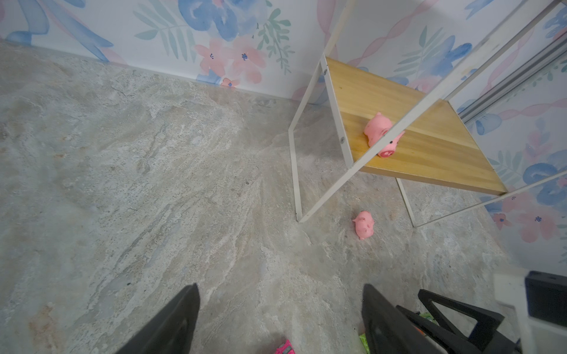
forward gap from fingertips along the tool axis to the pink pig seen at (363,221): 23.0 cm
the pink pig seen at (363,221) left/right of gripper: right
